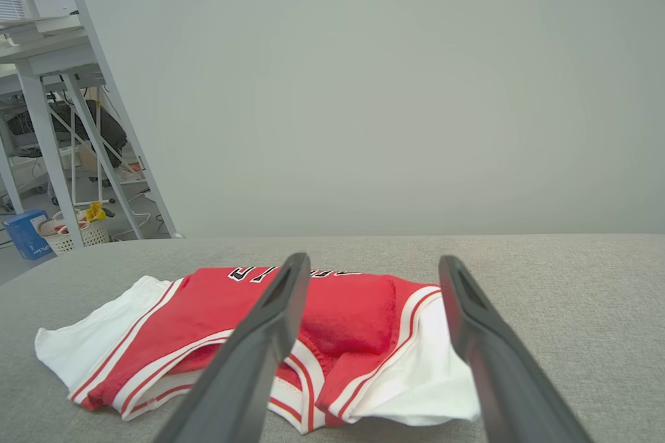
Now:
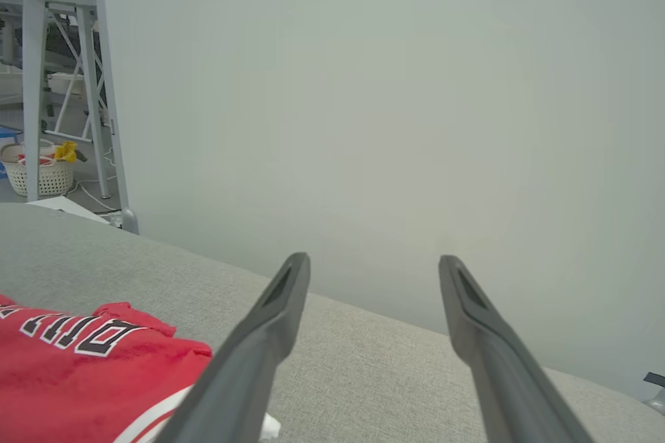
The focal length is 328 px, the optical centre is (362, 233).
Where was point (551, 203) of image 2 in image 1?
[554, 93]
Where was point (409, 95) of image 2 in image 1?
[400, 39]
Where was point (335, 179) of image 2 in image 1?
[354, 139]
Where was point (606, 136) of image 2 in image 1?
[585, 15]
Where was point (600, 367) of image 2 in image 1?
[643, 230]
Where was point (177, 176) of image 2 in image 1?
[213, 188]
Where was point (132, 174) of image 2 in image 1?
[171, 200]
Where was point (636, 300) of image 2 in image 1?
[657, 157]
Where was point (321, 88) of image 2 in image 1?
[320, 61]
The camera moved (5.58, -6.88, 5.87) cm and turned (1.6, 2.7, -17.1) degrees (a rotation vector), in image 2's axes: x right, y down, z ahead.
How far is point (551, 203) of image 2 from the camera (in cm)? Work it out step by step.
In image 1: (554, 93)
Lens distortion: small
Corrected for the turn = (554, 93) rotated by (-1.6, -2.7, 17.1) degrees = (562, 165)
Disparity in y = 165 - 203 = -38 px
Pixels from centre = 165 - 233 = -68 px
Depth = (focal length * move down - pixels from centre * move ahead) / disparity = (328 * (-6.88) - (-68) * 5.87) / (-38) = (-2256.64 - (-399.16)) / (-38) = -1857.48 / (-38) = 48.9 cm
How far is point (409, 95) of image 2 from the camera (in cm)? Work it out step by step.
In image 1: (400, 39)
Lens distortion: small
Corrected for the turn = (400, 39) rotated by (-1.6, -2.7, 17.1) degrees = (437, 69)
Disparity in x = 437 - 409 = 28 px
Pixels from centre = 437 - 362 = 75 px
Depth = (focal length * move right - pixels from centre * move ahead) / disparity = (328 * 5.58 - 75 * 5.87) / 28 = (1830.24 - 440.25) / 28 = 1389.99 / 28 = 49.6 cm
